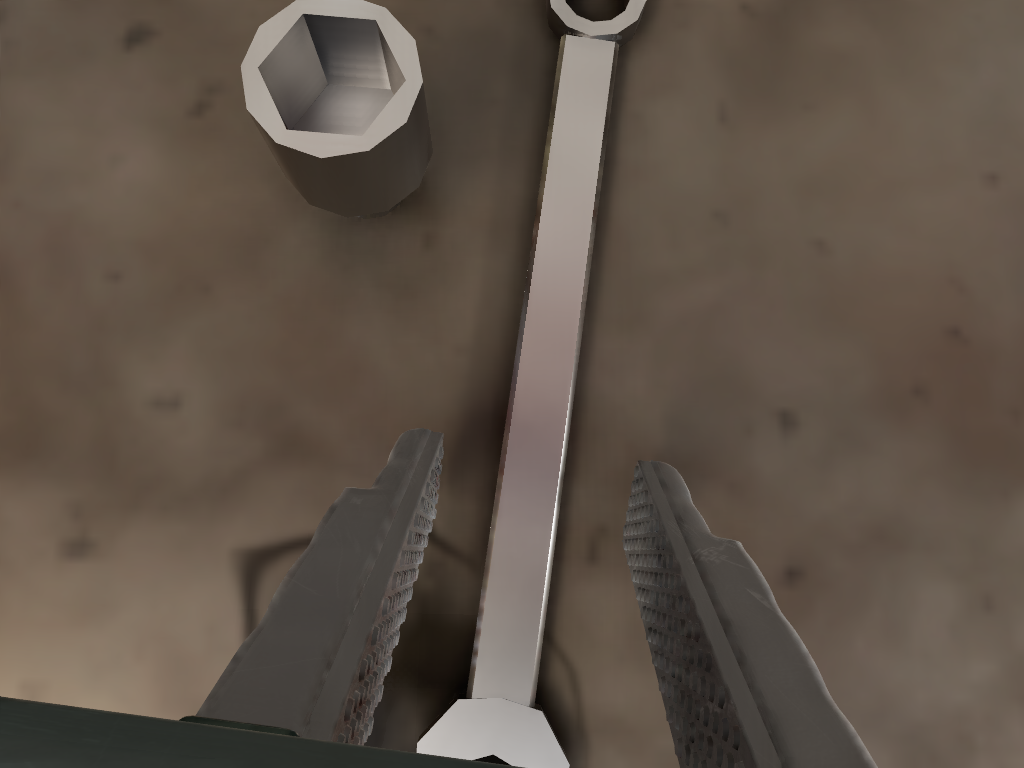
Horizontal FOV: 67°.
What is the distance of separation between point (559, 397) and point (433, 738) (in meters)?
0.098

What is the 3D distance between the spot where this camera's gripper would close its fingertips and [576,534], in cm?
2.8

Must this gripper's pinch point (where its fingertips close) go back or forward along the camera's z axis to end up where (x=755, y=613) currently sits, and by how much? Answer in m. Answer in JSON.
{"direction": "back", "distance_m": 0.076}

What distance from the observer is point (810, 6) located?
260mm

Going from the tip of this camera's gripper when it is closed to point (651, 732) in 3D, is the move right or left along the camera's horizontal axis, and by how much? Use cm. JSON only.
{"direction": "right", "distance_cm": 3.3}

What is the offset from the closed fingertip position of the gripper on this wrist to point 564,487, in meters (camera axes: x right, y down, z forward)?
(0.009, 0.003, 0.021)

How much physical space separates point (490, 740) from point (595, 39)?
210mm

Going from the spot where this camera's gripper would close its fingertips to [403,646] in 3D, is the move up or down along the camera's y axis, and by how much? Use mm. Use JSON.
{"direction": "down", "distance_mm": 46}

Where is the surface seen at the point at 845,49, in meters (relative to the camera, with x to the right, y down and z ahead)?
(0.111, -0.111, 0.257)

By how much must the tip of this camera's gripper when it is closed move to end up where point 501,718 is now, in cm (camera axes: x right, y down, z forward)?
(-0.9, 6.2, 0.1)

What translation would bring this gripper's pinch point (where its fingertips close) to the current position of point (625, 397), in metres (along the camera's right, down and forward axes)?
(0.028, -0.024, 0.026)

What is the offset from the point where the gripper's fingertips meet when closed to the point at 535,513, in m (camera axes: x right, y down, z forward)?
(0.001, 0.009, 0.012)

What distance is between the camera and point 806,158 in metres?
0.249

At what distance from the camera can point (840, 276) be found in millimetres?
242

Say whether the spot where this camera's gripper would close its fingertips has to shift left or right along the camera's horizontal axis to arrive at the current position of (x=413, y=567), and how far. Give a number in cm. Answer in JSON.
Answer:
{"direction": "left", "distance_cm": 2.7}

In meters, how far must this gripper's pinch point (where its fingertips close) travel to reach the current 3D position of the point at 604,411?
0.039

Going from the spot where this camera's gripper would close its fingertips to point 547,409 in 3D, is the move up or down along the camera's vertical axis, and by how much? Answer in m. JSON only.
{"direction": "up", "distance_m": 0.020}

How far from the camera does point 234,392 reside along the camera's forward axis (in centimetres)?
22.9

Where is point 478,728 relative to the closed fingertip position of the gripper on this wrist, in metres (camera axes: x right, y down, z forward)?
(-0.015, 0.064, 0.000)
